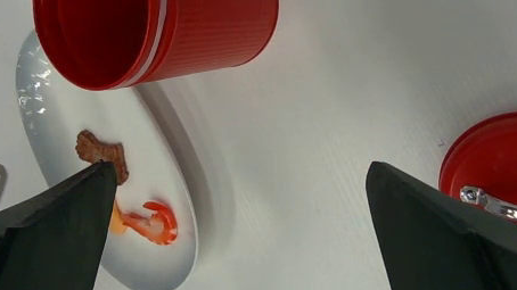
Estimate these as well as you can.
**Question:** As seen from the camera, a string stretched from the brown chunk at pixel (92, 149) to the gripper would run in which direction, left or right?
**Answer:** right

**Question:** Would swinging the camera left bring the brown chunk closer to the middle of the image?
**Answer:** yes

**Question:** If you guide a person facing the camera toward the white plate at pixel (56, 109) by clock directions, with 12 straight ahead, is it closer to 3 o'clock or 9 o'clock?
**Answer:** 3 o'clock

